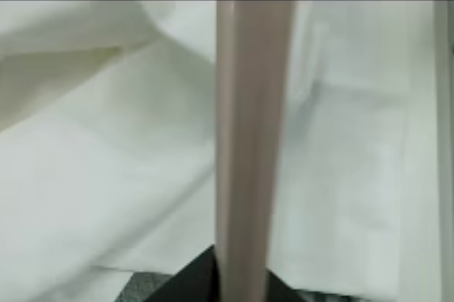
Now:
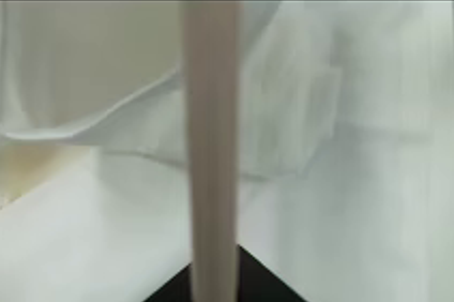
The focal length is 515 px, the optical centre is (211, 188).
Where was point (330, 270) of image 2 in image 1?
[306, 227]
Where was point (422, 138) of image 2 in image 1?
[400, 101]
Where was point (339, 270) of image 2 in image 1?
[315, 227]
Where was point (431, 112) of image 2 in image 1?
[409, 76]
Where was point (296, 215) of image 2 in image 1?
[274, 170]
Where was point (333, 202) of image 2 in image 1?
[310, 159]
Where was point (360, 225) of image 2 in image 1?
[337, 184]
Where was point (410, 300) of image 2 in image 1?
[383, 260]
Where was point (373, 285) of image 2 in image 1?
[348, 243]
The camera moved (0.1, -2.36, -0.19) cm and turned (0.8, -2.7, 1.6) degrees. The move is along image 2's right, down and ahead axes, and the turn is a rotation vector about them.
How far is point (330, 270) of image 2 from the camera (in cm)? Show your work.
Same point in image 1: (306, 227)
Lens distortion: small
Corrected for the turn = (306, 227) rotated by (-0.8, 2.7, -1.6) degrees = (333, 232)
Disparity in y = 232 - 270 = -38 px
Pixels from centre = 232 - 188 = 44 px
Depth = (focal length · move down - pixels from centre · move ahead) / disparity = (515 · (-2.36) - 44 · (-0.19)) / (-38) = (-1215.4 - (-8.36)) / (-38) = -1207.04 / (-38) = 31.8 cm
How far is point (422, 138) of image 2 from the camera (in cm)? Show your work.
Same point in image 1: (400, 101)
Lens distortion: small
Corrected for the turn = (400, 101) rotated by (-0.8, 2.7, -1.6) degrees = (425, 101)
Disparity in y = 101 - 138 = -37 px
Pixels from centre = 101 - 188 = -87 px
Depth = (focal length · move down - pixels from centre · move ahead) / disparity = (515 · (-2.36) - (-87) · (-0.19)) / (-37) = (-1215.4 - 16.53) / (-37) = -1231.93 / (-37) = 33.3 cm
